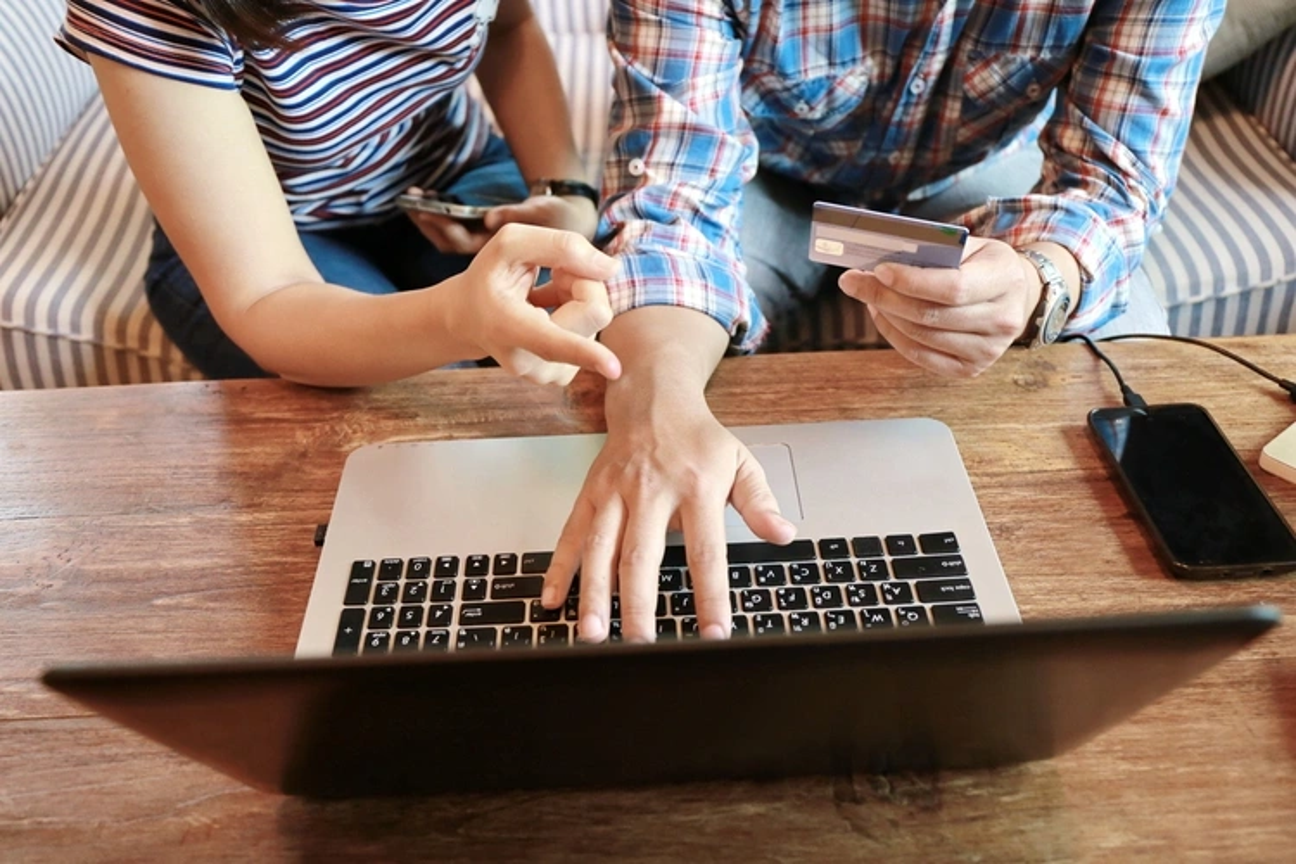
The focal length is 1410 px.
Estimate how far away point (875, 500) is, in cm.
79.0
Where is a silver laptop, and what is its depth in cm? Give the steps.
Location: (520, 501)
Edge pixels: (324, 553), (987, 533)
Apparent span = sqrt((987 - 324)^2 + (553 - 533)^2) = 663 px
Physical span ≈ 36.3 cm
Distance from the camera = focal length * physical span / apparent span = 1410 * 36.3 / 663 = 77.2 cm
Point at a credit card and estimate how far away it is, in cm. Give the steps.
Location: (882, 239)
Edge pixels: (811, 232), (963, 246)
Apparent span = sqrt((963 - 811)^2 + (246 - 232)^2) = 153 px
Physical span ≈ 8.2 cm
Distance from the camera = focal length * physical span / apparent span = 1410 * 8.2 / 153 = 75.6 cm
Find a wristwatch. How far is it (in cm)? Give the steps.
Location: (1048, 304)
Edge pixels: (1046, 344), (1048, 256)
Apparent span = sqrt((1048 - 1046)^2 + (344 - 256)^2) = 88 px
Physical span ≈ 5.7 cm
Distance from the camera = focal length * physical span / apparent span = 1410 * 5.7 / 88 = 91.3 cm
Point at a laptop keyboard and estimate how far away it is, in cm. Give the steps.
Location: (754, 595)
Edge pixels: (344, 610), (972, 584)
Apparent span = sqrt((972 - 344)^2 + (610 - 584)^2) = 629 px
Physical span ≈ 33.0 cm
Distance from the camera = focal length * physical span / apparent span = 1410 * 33.0 / 629 = 74.0 cm
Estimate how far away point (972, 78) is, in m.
1.091
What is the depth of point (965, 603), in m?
0.726
